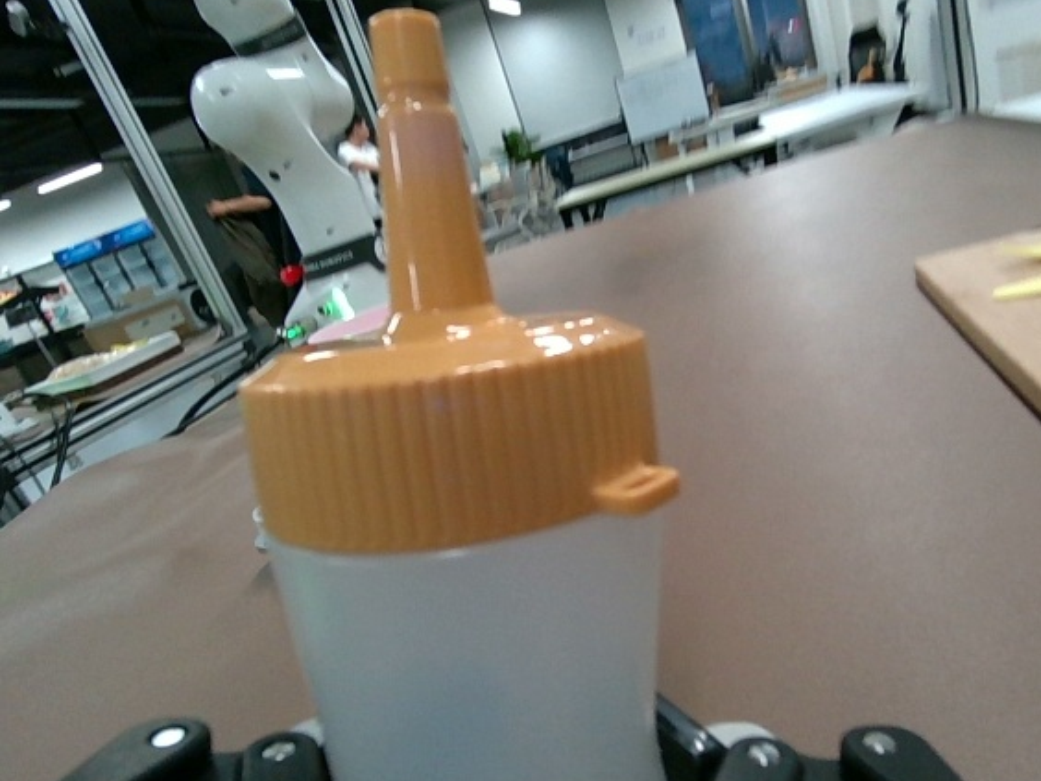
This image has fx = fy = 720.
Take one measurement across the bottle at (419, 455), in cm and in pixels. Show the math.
True size ≈ 5.0 cm
Opposite edges: (256, 489), (651, 408)
Apparent size = √((651 − 256)² + (489 − 408)²) = 403 px
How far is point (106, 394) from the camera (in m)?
1.65
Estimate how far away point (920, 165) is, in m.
1.03
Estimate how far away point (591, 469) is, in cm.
8.5
